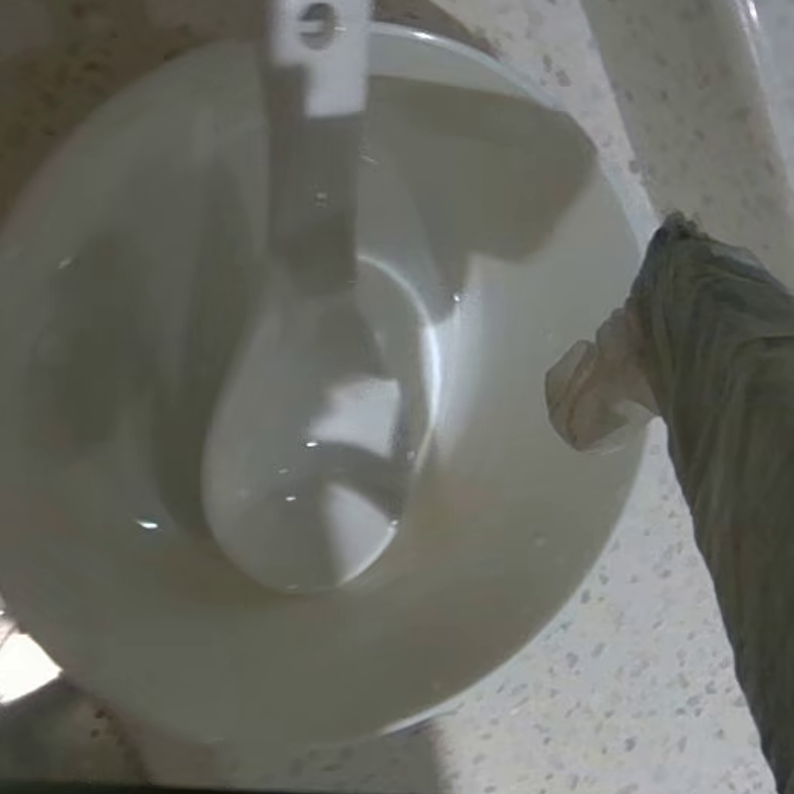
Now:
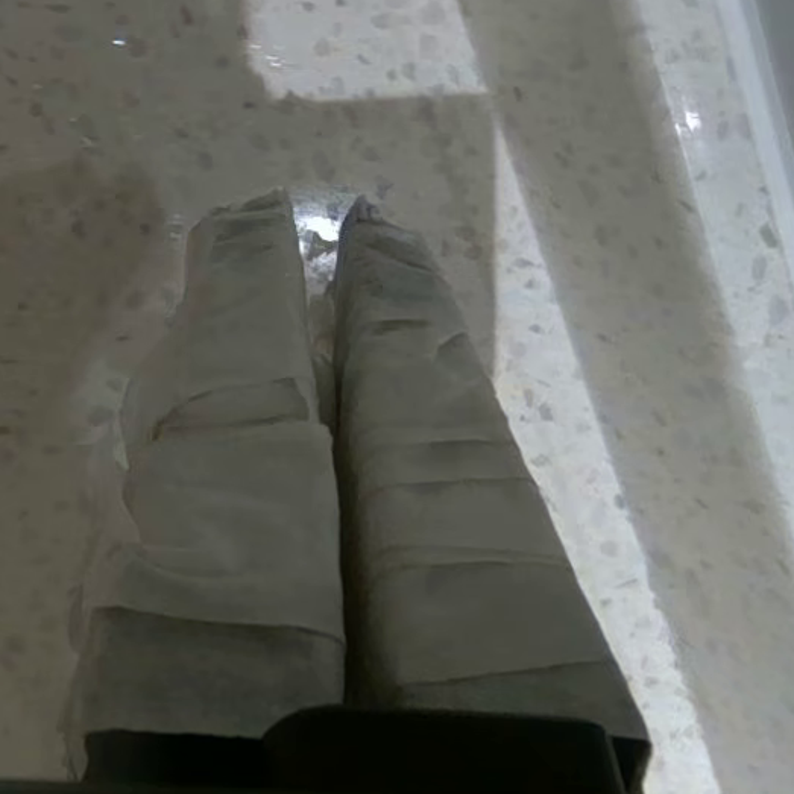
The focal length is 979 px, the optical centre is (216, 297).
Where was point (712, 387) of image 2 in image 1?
[702, 5]
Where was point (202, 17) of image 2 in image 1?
out of view
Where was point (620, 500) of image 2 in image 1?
[633, 165]
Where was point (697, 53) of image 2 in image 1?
out of view
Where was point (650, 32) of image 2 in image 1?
out of view
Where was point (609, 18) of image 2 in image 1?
out of view
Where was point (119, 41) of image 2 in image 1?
out of view
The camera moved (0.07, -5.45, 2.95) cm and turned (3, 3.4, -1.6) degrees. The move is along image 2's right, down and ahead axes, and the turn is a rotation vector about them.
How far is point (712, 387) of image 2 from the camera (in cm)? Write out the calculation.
Same point in image 1: (702, 5)
Lens distortion: small
Without the rotation = (702, 5) rotated by (-3, -3.4, 1.6) degrees = (633, 79)
Parallax in y = 79 − 387 = -308 px
Pixels from centre = 79 − 297 = -218 px
Depth = (focal length × move down − pixels from centre × move ahead) ÷ parallax = (979 × (-5.45) − (-218) × 2.95) ÷ (-308) = (-5335.55 − (-643.1)) ÷ (-308) = -4692.45 ÷ (-308) = 15.2 cm
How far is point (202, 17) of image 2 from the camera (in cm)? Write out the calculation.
Same point in image 1: out of view, so can't triangulate
Depth by eye ≈ 15.4 cm
